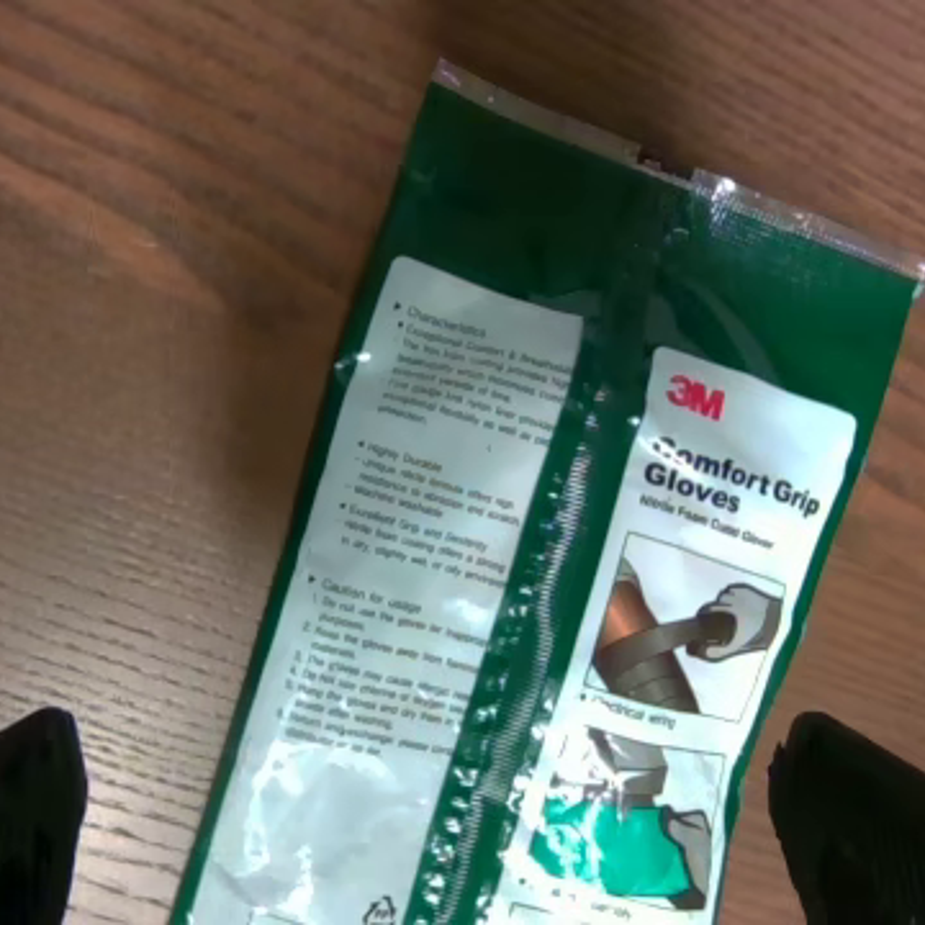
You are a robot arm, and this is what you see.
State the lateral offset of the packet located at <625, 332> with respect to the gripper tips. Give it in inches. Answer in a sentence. The side offset from the fingertips to the packet located at <625, 332> works out to 2.0 inches right.
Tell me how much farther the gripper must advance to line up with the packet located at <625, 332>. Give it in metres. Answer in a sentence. For the fingertips to be even with the packet located at <625, 332>, the arm must advance 0.131 metres.
